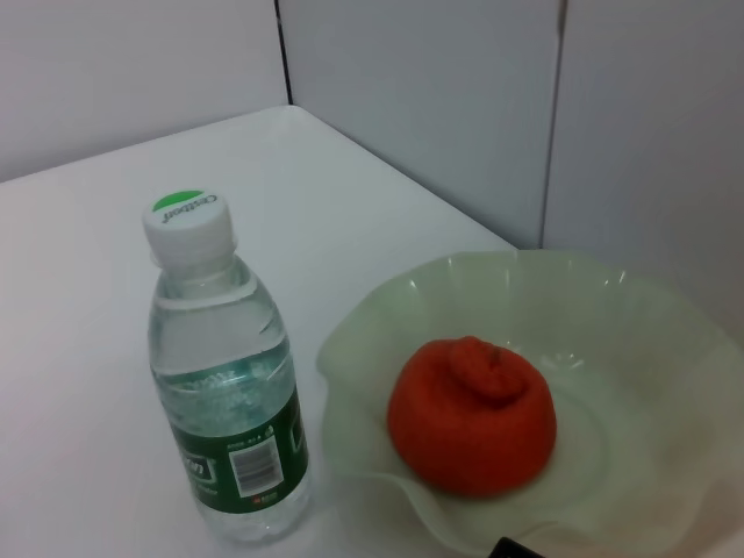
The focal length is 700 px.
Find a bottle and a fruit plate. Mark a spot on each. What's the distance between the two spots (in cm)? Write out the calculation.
Bottle: at (221, 357), depth ≈ 28.9 cm
Fruit plate: at (644, 377), depth ≈ 40.4 cm
Difference in the image plane ≈ 21.7 cm
Depth difference = 40.4 − 28.9 = 11.5 cm
Distance = √(difference in the image plane² + depth difference²) = √(21.7² + 11.5²) = 24.6 cm
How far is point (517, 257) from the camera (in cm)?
44.8
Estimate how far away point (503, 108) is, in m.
0.516
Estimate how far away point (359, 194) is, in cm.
65.1
